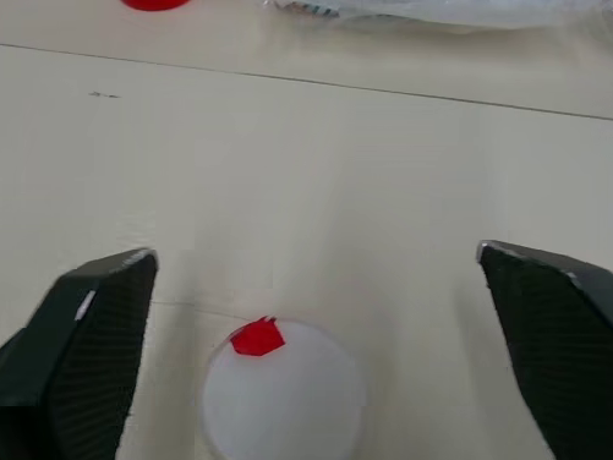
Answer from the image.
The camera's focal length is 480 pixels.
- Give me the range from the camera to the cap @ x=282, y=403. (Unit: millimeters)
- I'd say 108 mm.
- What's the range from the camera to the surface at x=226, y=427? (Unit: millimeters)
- The depth is 102 mm.
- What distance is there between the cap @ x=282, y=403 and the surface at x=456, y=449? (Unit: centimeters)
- My estimate is 3.9 cm.
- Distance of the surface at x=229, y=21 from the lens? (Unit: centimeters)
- It's roughly 20.7 cm from the lens.
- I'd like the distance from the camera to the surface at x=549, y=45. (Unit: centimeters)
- Its depth is about 20.9 cm.
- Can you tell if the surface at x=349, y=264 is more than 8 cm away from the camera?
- yes
